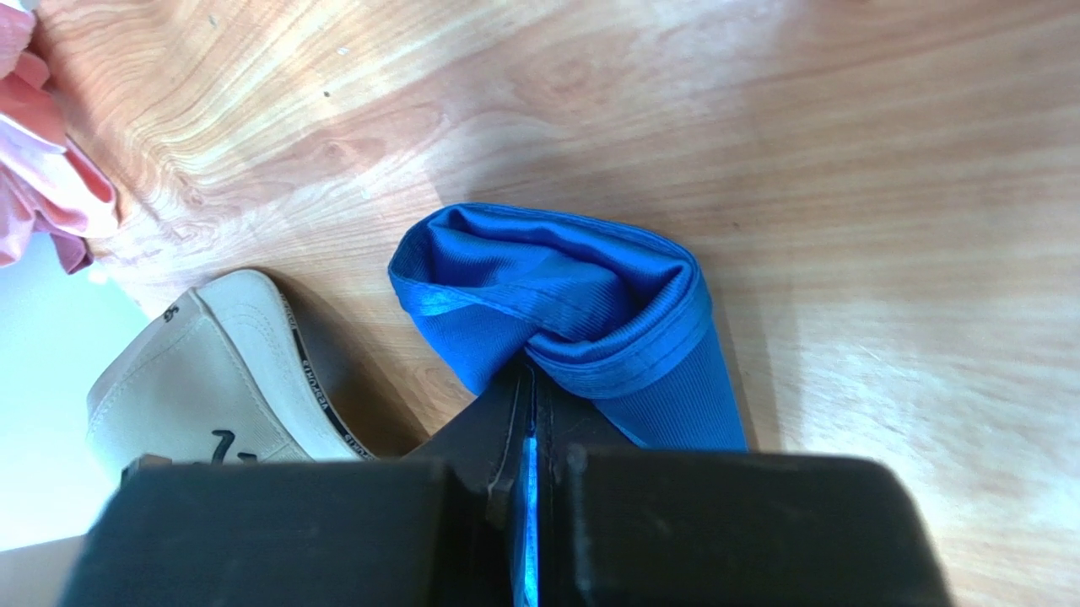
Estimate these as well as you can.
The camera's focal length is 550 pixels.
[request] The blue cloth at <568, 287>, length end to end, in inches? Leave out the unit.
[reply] 3.0
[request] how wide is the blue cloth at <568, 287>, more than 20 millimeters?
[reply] yes
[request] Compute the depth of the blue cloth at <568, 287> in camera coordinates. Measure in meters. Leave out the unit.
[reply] 0.106
